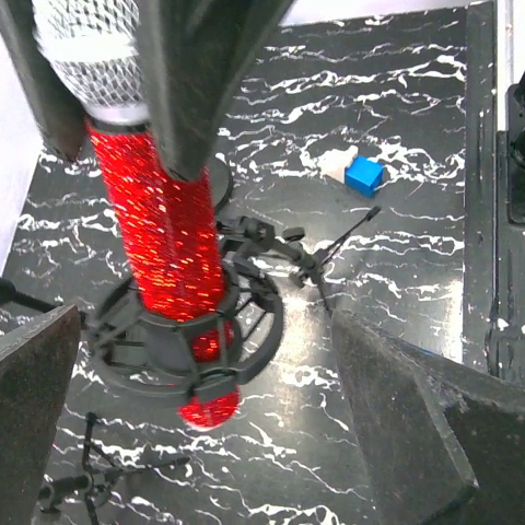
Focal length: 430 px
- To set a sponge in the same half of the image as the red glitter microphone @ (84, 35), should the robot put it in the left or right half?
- Left
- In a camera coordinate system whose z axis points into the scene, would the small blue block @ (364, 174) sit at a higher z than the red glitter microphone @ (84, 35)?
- Yes
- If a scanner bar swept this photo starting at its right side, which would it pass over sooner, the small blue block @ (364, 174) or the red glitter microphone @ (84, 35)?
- The small blue block
